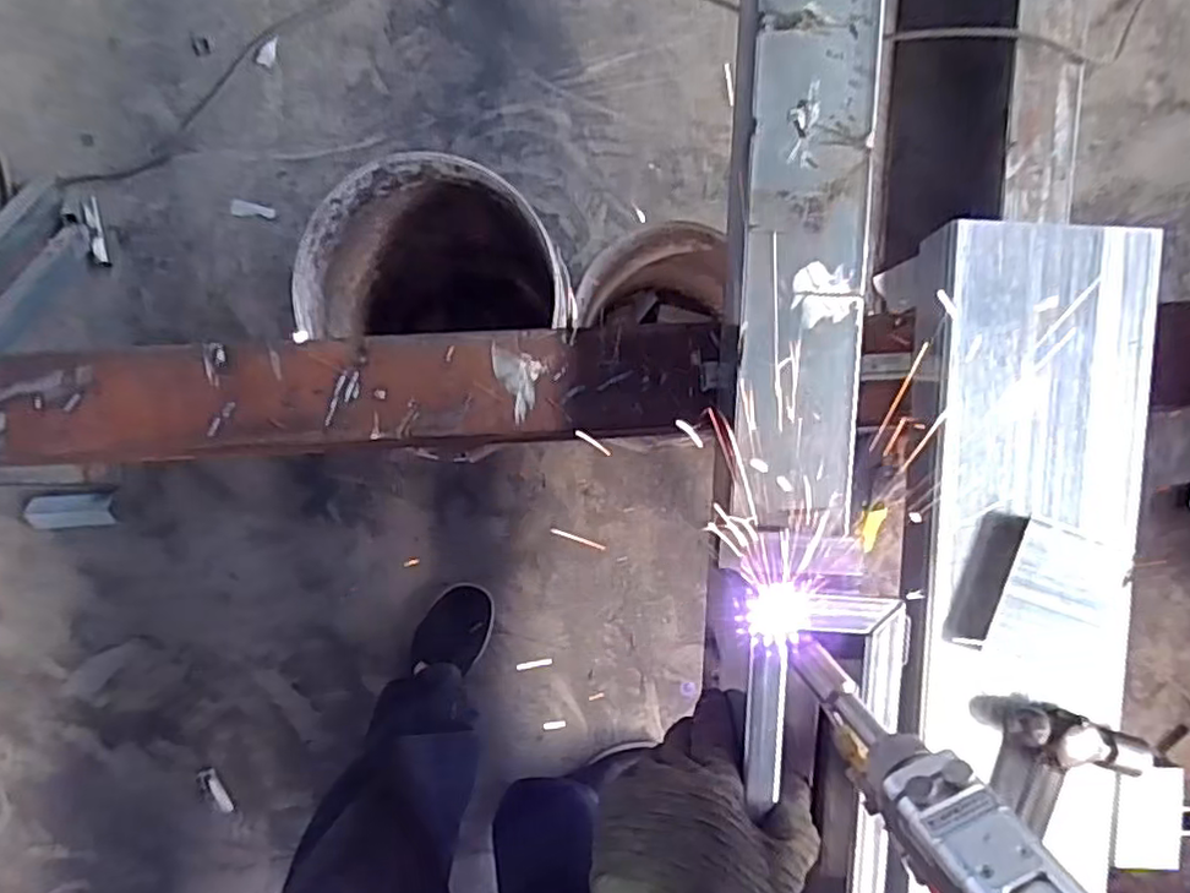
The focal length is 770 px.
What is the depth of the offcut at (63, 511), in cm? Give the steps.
Edges: (21, 514), (111, 508)
Actual size ≈ 14.1 cm
Apparent size = √((111 - 21)² + (514 - 508)²) = 90 px
Distance = focal length · actual size / apparent size = 770 · 14.1 / 90 = 120.6 cm
